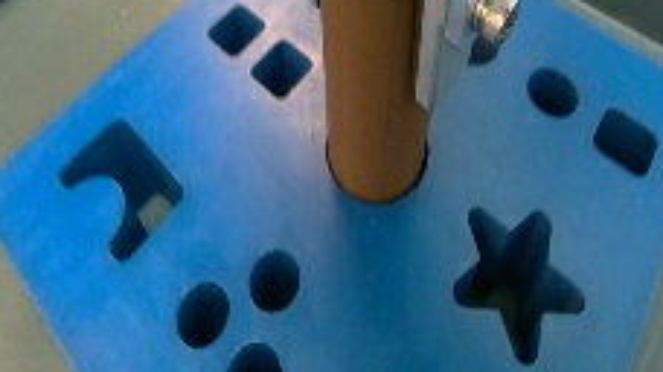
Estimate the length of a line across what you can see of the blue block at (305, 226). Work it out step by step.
Real size ≈ 25.4 cm
Endpoints: (22, 153), (647, 315)
Size in pixels = sqrt((647 - 22)^2 + (315 - 153)^2) = 646 px
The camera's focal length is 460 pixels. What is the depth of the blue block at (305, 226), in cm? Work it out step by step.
Distance = focal length * real size / size in pixels = 460 * 25.4 / 646 = 18.1 cm
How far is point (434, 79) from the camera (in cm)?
12.6
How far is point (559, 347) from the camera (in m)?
0.154
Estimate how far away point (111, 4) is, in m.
0.325
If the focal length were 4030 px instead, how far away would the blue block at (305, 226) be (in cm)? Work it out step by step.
Distance = focal length * real size / size in pixels = 4030 * 25.4 / 646 = 158.5 cm
